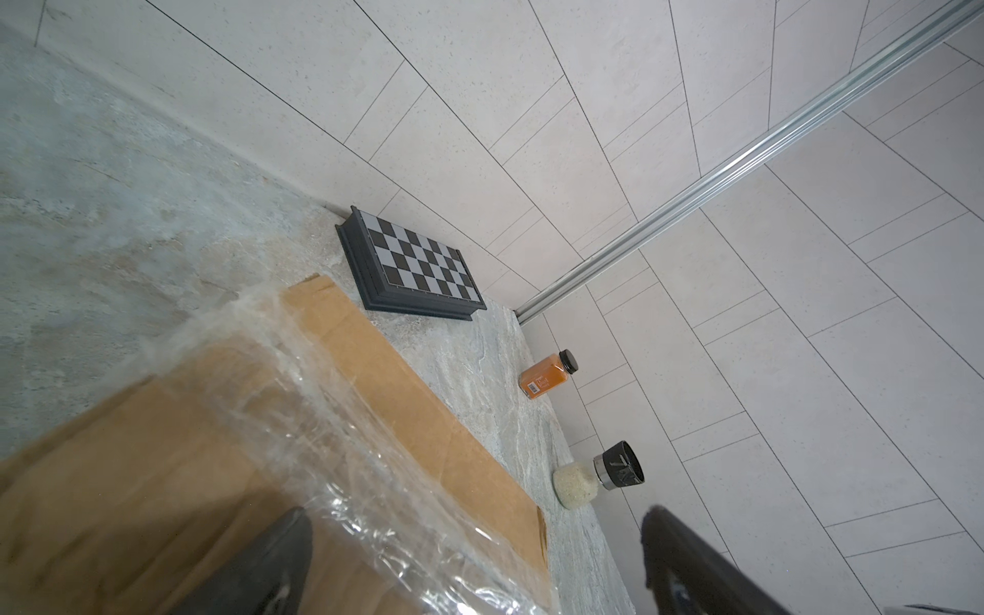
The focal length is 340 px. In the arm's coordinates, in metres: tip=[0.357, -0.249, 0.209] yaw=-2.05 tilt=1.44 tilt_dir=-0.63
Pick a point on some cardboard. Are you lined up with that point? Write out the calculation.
Cardboard: at (135, 498)
Where the gripper would land if lowered straight down: below the picture
Offset right in the picture: about -0.069 m
Offset up in the picture: about -0.004 m
Picture right, in the arm's axes = (cos(yaw), sin(yaw)) = (cos(-2.05), sin(-2.05)) = (-0.461, -0.887)
Picture up, in the arm's axes = (-sin(yaw), cos(yaw)) = (0.887, -0.461)
Move = offset right * picture right + offset up * picture up = -0.069 * (-0.461, -0.887) + (-0.004) * (0.887, -0.461) = (0.028, 0.063) m
Goal = tip + move = (0.357, -0.249) + (0.028, 0.063) = (0.385, -0.186) m
Distance to move = sqrt(0.028^2 + 0.063^2) = 0.069 m
Lined up (within 0.02 m)? 0.069 >= 0.02, so no
